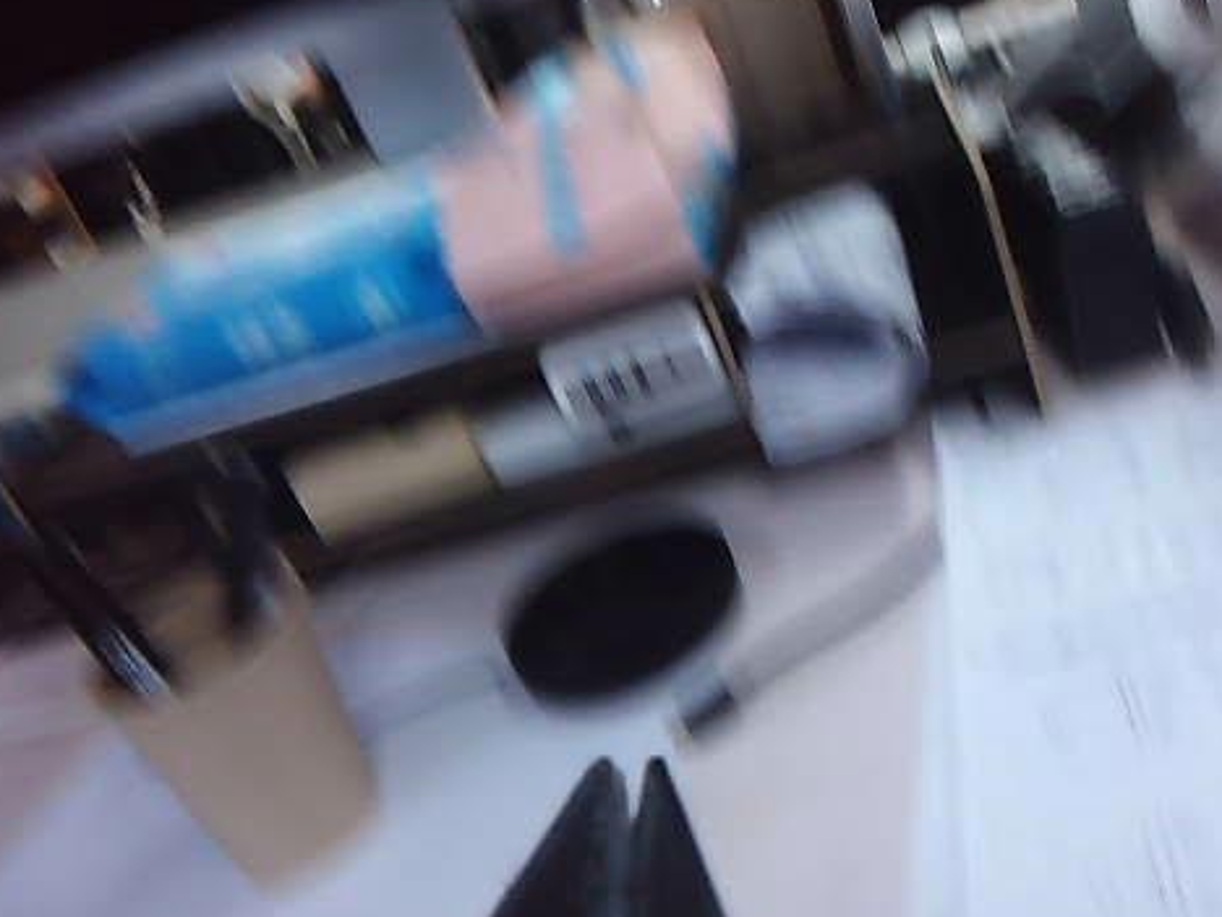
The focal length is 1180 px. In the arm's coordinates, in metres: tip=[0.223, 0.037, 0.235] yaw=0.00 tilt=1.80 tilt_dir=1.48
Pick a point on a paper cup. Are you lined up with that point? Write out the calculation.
Paper cup: at (238, 735)
Where the gripper would land if it went straight down: below the picture
Offset right in the picture ≈ -0.213 m
Offset up in the picture ≈ 0.251 m
Picture right, in the arm's axes = (cos(yaw), sin(yaw)) = (cos(0.00), sin(0.00)) = (1.000, 0.000)
Picture up, in the arm's axes = (-sin(yaw), cos(yaw)) = (0.000, 1.000)
Move = offset right * picture right + offset up * picture up = -0.213 * (1.000, 0.000) + 0.251 * (0.000, 1.000) = (-0.213, 0.251) m
Goal = tip + move = (0.223, 0.037) + (-0.213, 0.251) = (0.010, 0.288) m
Length of the move = sqrt((-0.213)^2 + 0.251^2) = 0.329 m
Lined up (within 0.02 m)? 0.329 >= 0.02, so no
